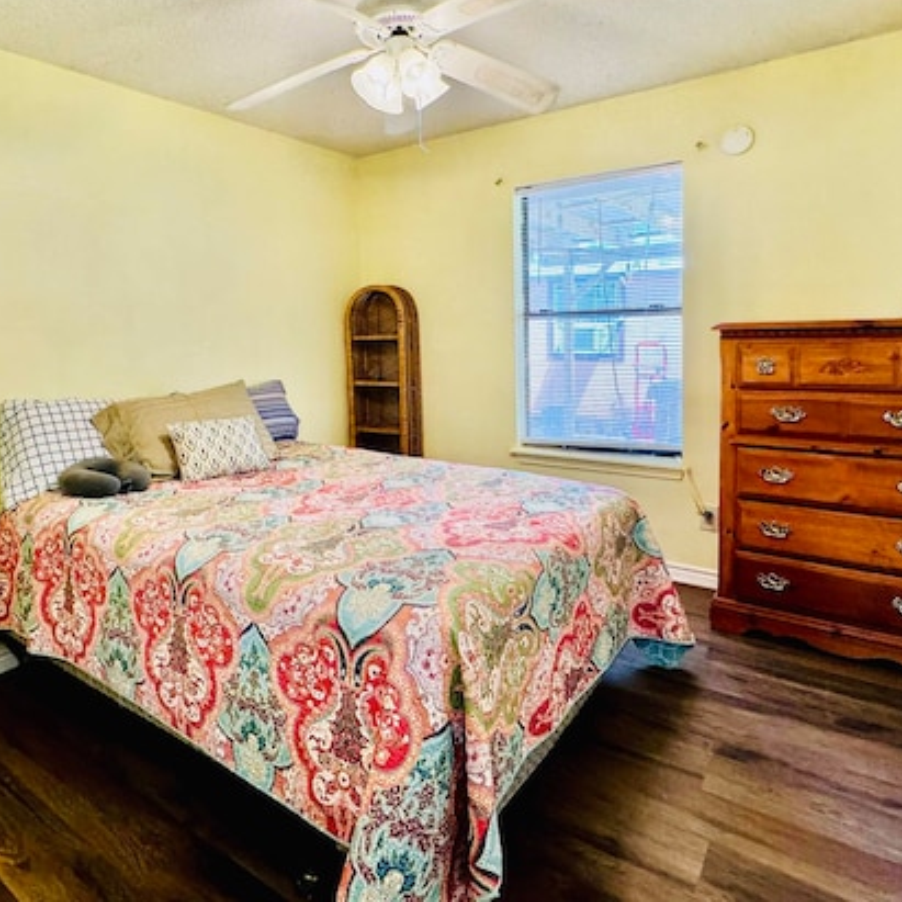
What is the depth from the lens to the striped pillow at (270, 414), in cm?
337.3
